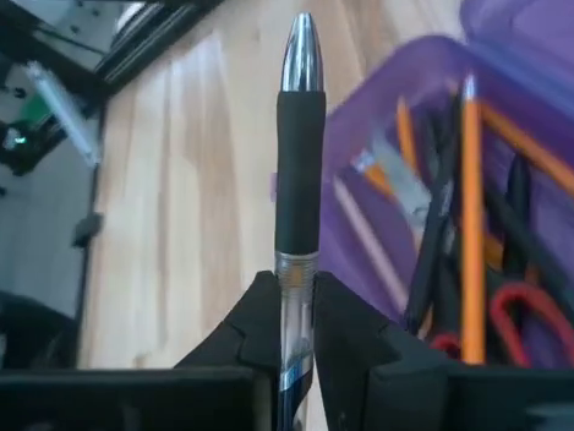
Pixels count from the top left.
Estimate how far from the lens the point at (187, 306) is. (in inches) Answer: 13.3 in
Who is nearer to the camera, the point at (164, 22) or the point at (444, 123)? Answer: the point at (444, 123)
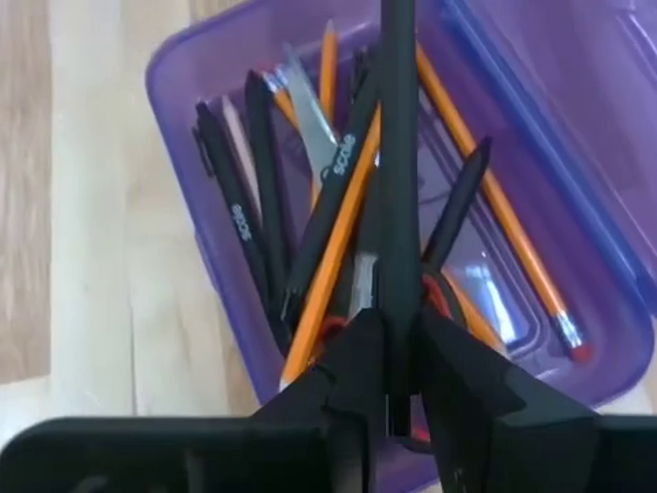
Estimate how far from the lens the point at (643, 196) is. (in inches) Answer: 7.4 in
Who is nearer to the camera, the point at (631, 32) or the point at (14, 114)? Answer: the point at (631, 32)
